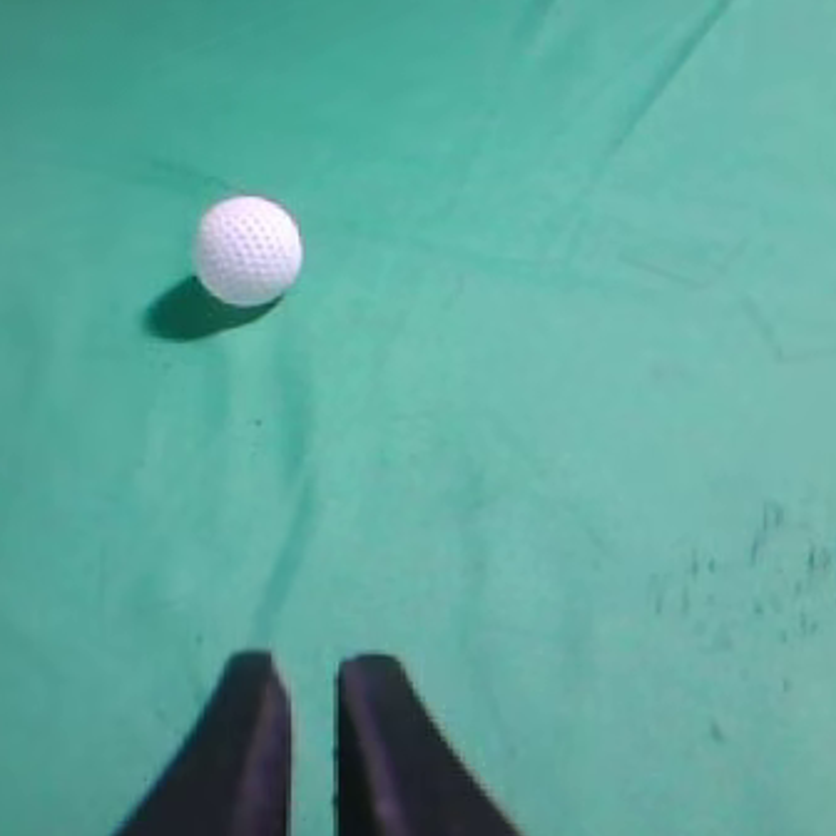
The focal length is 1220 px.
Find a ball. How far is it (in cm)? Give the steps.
Pixel: (247, 237)
Opposite edges: (248, 197), (248, 307)
Size in the image = 307 - 197 = 110 px
True size ~ 4.0 cm
Depth = focal length * true size / size in the image = 1220 * 4.0 / 110 = 44.4 cm
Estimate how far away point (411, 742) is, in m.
0.096
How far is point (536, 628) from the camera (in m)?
0.330
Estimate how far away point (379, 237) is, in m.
0.478
